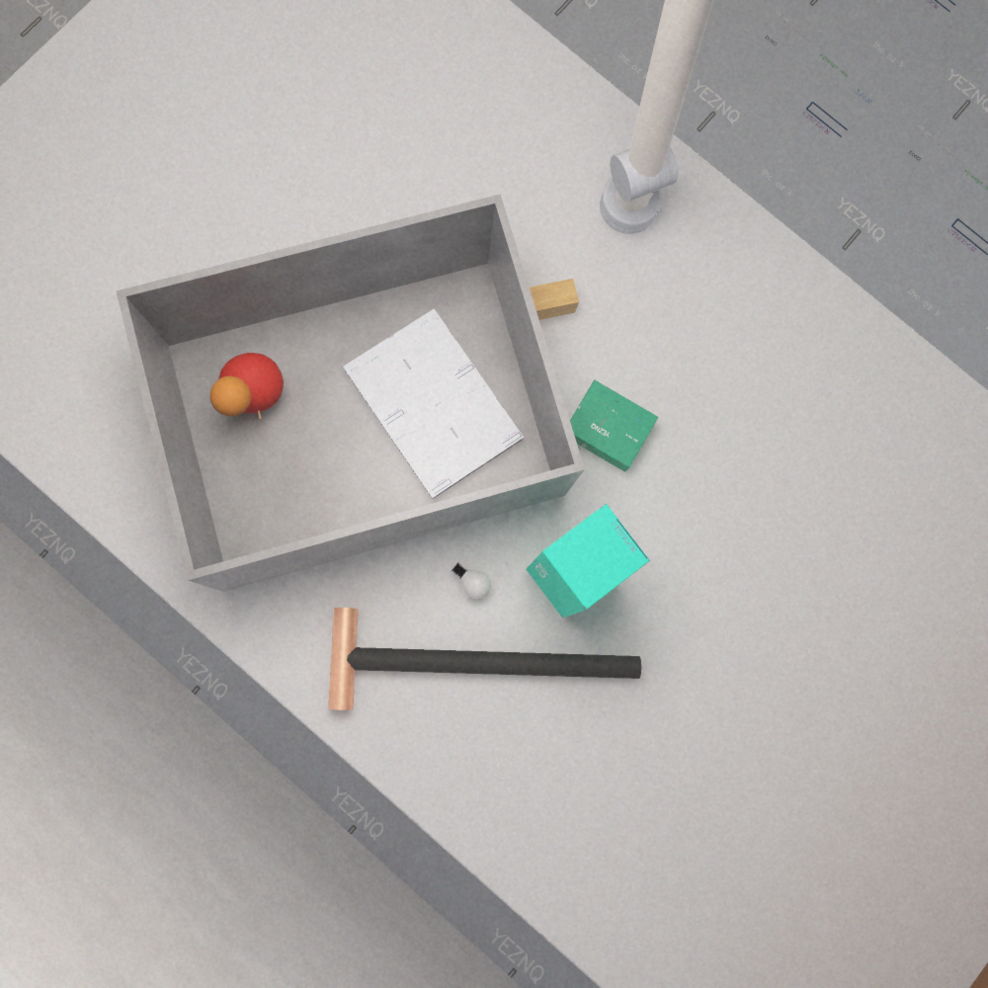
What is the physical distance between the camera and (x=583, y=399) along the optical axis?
1197mm

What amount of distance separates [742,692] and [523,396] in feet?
1.376

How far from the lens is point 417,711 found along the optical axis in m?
1.162

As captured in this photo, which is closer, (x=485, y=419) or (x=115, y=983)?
(x=115, y=983)

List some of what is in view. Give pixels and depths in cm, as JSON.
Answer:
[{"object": "bulb", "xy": [473, 582], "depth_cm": 115.6}, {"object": "book", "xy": [433, 403], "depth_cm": 120.2}]

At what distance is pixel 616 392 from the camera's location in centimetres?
120.1

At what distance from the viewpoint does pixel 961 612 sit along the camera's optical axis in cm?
121.0

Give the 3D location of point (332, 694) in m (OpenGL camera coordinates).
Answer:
(-0.175, -0.217, -1.137)

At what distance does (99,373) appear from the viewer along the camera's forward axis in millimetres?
1203

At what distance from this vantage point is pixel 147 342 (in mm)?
1090

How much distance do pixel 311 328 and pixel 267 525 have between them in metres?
0.235

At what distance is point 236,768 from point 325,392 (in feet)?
2.635

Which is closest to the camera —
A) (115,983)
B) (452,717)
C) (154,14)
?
(115,983)

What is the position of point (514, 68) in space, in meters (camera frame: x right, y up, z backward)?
(0.025, 0.523, -1.288)

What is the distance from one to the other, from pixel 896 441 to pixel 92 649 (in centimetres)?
124.6

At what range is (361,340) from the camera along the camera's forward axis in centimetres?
122.2

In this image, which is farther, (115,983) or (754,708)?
(754,708)

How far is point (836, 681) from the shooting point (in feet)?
3.906
